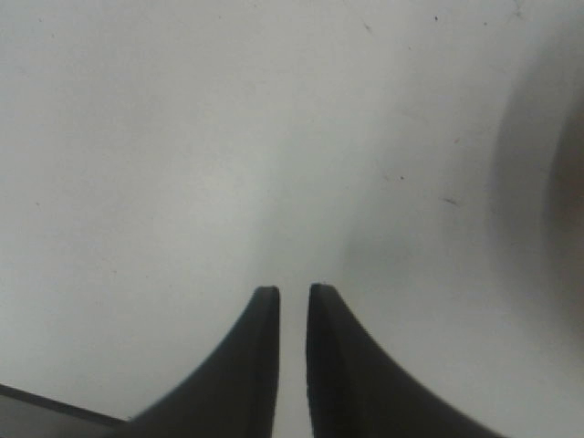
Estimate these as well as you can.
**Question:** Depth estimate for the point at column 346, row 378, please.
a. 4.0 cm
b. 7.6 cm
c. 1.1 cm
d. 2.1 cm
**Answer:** b.

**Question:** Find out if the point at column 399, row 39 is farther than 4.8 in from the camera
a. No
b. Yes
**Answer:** b.

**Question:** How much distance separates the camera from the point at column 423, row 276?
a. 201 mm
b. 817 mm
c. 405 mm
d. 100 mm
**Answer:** a.

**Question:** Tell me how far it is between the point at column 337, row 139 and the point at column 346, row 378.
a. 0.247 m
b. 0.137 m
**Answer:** b.

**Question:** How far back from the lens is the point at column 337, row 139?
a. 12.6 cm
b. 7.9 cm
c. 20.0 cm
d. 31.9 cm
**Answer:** c.

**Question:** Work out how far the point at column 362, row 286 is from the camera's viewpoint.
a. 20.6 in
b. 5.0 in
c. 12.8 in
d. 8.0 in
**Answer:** d.

